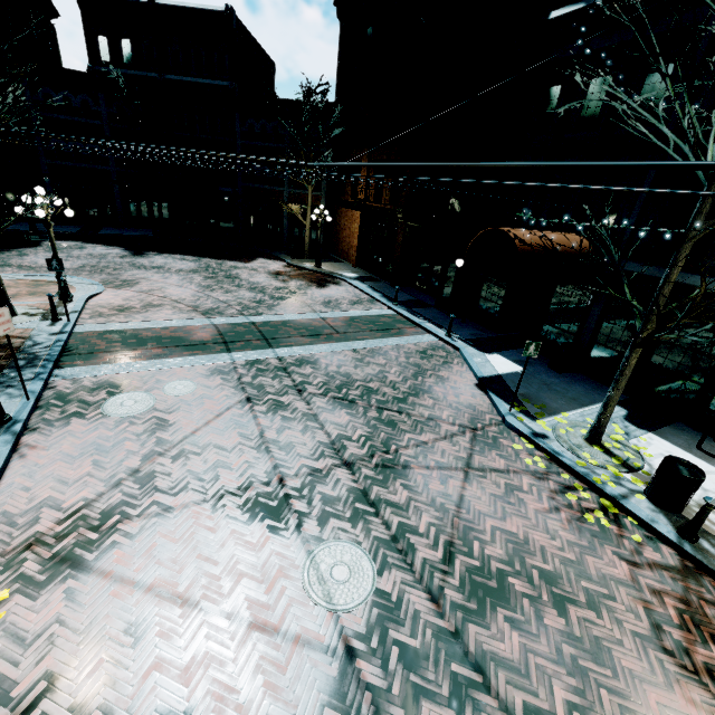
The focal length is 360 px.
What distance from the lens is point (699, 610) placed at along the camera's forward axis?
5.11 metres

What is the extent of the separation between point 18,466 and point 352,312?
38.5ft

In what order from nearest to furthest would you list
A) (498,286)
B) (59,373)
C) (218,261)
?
(59,373) → (498,286) → (218,261)

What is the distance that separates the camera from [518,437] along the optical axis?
8500mm

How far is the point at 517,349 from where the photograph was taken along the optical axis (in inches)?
529

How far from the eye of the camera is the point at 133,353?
33.2 ft

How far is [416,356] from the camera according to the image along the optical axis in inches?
476

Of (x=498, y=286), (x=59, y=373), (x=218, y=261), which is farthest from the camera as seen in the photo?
(x=218, y=261)

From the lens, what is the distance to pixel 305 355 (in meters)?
11.2

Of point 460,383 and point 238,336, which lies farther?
point 238,336

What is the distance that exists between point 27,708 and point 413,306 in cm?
1592

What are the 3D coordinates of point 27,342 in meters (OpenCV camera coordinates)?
(-9.01, -0.41, 9.76)

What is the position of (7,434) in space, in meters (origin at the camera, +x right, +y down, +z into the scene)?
(-6.41, 1.40, 6.55)

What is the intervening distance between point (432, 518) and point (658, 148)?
11126 millimetres

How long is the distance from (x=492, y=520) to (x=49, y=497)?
7.21 m

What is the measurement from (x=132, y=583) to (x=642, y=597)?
23.3 ft

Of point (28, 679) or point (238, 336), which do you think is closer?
point (28, 679)

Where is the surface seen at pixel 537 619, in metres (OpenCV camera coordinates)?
(2.40, 3.49, 4.76)

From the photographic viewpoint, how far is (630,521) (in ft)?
21.3

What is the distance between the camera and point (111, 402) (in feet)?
26.1

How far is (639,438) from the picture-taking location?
877cm

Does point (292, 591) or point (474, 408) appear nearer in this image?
point (292, 591)

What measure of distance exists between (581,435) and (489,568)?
4.85m
